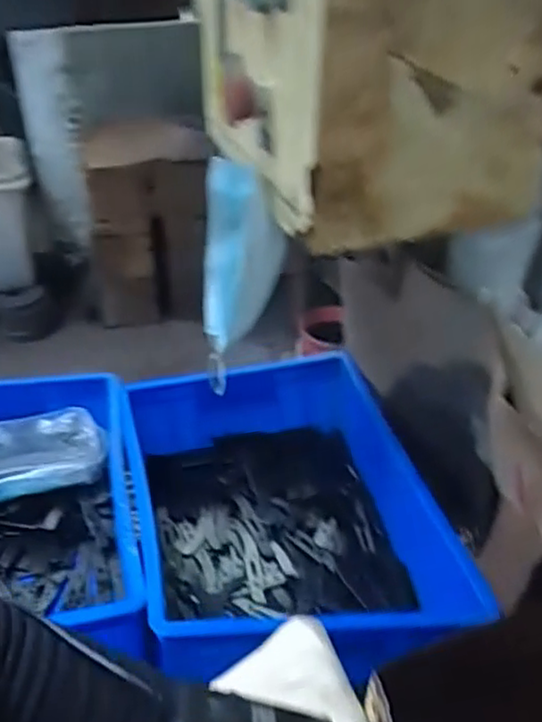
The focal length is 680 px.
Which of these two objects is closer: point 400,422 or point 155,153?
point 400,422

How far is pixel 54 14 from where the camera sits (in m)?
2.55

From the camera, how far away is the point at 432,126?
1.689ft

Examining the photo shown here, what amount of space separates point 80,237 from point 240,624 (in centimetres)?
211.3

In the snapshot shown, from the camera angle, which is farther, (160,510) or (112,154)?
(112,154)

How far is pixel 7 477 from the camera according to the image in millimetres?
761

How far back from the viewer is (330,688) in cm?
43.2

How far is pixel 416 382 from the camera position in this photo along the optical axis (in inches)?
30.39

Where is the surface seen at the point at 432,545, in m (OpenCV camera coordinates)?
(0.180, 0.209, 0.755)

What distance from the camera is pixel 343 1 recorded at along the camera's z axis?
453 millimetres

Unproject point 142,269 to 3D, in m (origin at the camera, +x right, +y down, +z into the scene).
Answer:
(-0.418, -0.283, 2.230)

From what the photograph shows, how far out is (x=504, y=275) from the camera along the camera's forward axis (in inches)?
26.22

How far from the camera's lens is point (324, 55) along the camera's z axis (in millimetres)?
452

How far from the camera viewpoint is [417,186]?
534mm

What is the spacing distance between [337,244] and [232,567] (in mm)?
398

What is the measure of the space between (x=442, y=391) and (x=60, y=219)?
6.468 feet

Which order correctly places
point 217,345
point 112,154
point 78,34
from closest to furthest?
point 217,345 < point 78,34 < point 112,154

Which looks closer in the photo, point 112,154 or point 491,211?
point 491,211

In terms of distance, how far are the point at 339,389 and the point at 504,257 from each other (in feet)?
1.04

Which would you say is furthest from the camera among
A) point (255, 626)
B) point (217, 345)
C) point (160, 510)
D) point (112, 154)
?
point (112, 154)

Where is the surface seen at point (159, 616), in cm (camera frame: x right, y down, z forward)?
(-9.5, 21.7, 54.9)

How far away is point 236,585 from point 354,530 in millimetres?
158

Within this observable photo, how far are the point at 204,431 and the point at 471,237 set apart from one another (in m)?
0.43
